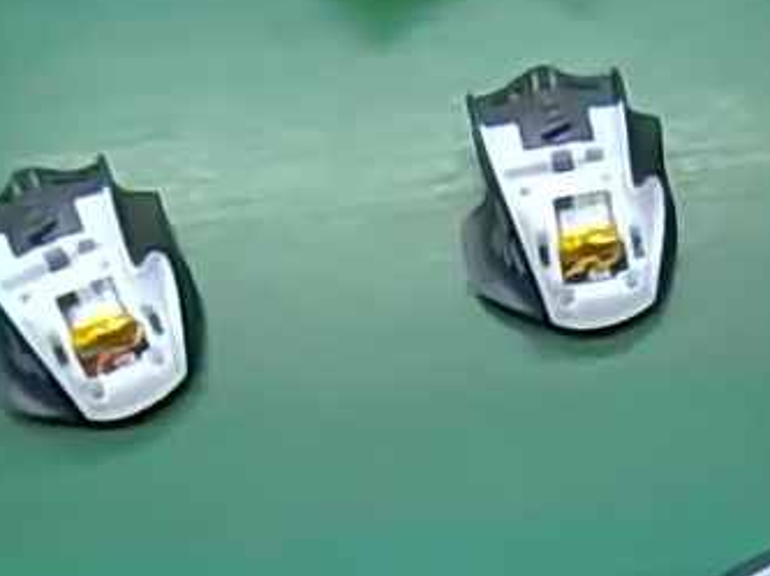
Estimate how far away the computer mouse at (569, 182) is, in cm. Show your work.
Edges: (559, 69), (559, 333)
Real size ≈ 9.5 cm
Size in pixels = 333 − 69 = 264 px
Focal length ≈ 1410 px
Depth = focal length × real size ÷ size in pixels = 1410 × 9.5 ÷ 264 = 50.7 cm
